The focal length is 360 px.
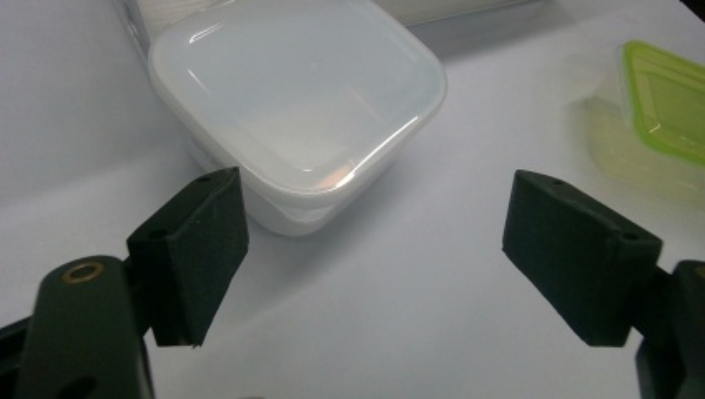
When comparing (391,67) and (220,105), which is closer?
(220,105)

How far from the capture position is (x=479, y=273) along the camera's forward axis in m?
0.220

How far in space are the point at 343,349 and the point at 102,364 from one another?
146mm

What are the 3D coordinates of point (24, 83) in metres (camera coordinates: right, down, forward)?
(-0.181, -0.064, 0.197)

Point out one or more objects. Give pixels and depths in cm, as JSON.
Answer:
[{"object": "yellow-green lidded box", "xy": [665, 100], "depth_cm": 26.5}, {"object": "white lidded plastic box", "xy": [298, 100], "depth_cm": 16.1}]

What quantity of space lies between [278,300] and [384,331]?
0.192ft

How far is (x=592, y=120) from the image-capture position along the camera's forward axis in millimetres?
312

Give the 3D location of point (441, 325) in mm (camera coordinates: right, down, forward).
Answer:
(49, 70, 200)

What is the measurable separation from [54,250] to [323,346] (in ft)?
0.443

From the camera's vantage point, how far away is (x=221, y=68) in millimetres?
156

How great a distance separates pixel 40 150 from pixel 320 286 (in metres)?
0.161

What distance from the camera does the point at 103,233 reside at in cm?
17.5

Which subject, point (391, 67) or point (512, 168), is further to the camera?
point (512, 168)

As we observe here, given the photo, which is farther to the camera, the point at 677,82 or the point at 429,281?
the point at 677,82

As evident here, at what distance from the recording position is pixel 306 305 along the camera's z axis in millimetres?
186

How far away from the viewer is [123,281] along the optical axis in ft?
0.215

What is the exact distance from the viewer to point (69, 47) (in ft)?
0.700

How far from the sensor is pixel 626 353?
22.3 cm
